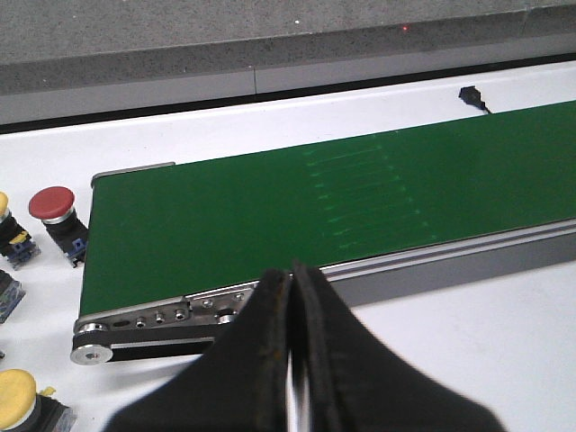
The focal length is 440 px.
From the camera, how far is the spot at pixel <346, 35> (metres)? 0.566 metres
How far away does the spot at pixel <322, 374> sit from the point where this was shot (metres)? 0.071 metres
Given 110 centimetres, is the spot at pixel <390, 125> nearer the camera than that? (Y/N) Y
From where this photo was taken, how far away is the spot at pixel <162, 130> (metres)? 0.579 metres
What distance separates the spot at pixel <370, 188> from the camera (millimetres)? 406 millimetres
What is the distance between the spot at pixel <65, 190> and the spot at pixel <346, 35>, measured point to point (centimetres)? 37.8 centimetres
